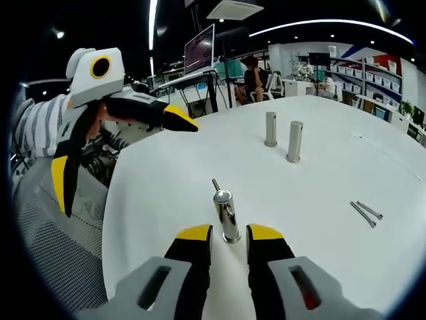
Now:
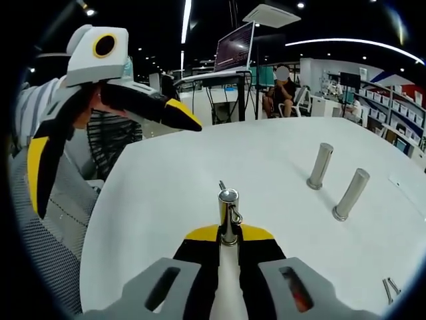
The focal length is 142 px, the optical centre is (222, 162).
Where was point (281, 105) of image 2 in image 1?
[253, 93]
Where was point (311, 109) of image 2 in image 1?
[284, 93]
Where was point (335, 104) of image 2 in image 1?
[307, 84]
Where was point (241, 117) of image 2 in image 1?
[214, 111]
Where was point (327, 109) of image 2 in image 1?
[300, 89]
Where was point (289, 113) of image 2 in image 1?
[262, 99]
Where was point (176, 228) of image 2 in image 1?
[175, 186]
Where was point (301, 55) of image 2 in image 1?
[269, 42]
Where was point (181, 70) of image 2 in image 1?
[152, 76]
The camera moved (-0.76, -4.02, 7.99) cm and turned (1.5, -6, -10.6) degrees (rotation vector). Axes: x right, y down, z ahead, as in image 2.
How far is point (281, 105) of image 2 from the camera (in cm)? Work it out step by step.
Same point in image 1: (253, 93)
Lens distortion: too large to triangulate
Depth by eye: about 183.4 cm
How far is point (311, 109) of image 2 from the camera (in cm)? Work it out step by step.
Same point in image 1: (284, 93)
Lens distortion: too large to triangulate
Depth by eye: about 261.6 cm
